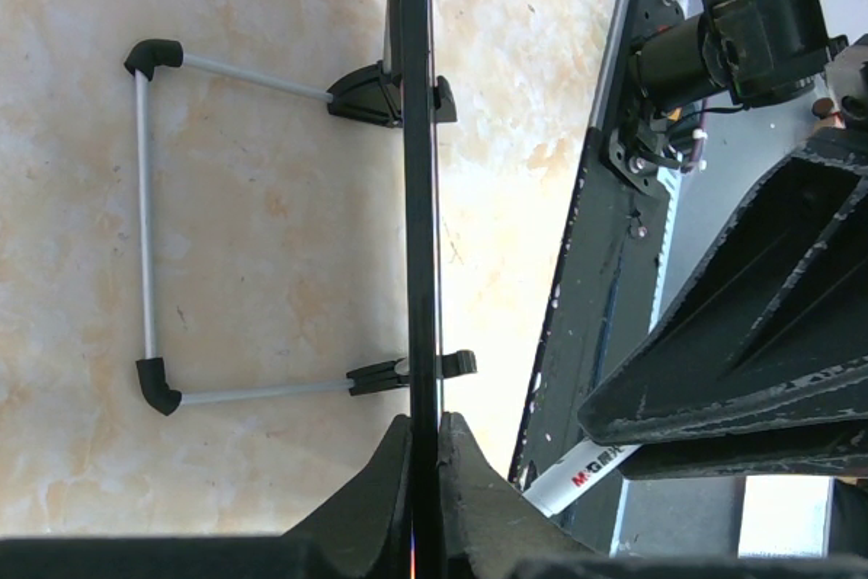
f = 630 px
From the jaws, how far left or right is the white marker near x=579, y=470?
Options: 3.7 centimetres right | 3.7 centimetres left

3.7 centimetres right

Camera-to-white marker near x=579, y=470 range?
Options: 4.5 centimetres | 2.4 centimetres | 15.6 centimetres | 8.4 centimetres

15.6 centimetres

